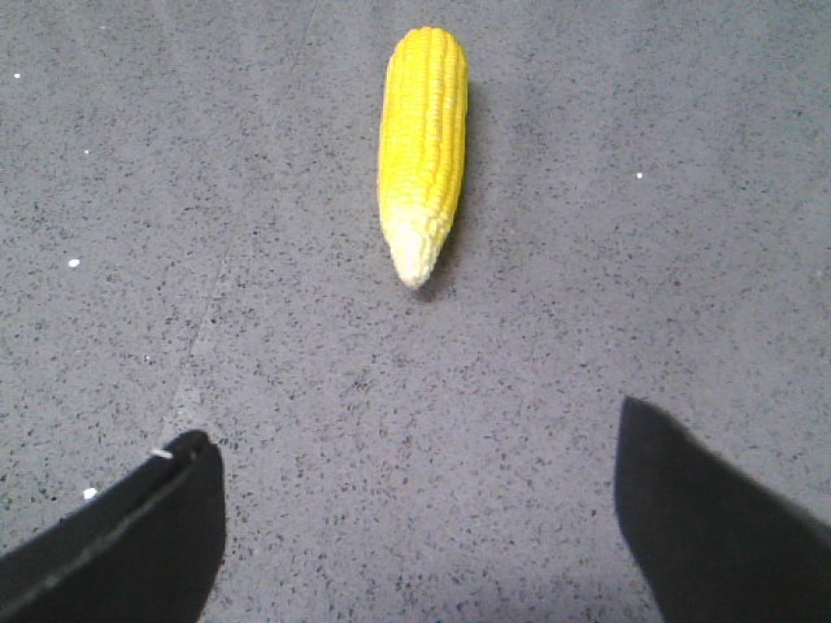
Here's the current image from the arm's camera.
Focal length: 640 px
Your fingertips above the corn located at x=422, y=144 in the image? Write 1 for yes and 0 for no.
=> 0
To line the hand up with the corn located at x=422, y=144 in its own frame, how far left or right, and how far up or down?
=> right by 0.1 centimeters, up by 2.8 centimeters
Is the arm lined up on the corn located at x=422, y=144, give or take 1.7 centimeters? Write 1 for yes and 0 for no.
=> 0
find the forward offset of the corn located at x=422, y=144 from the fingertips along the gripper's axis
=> about 24.1 centimeters
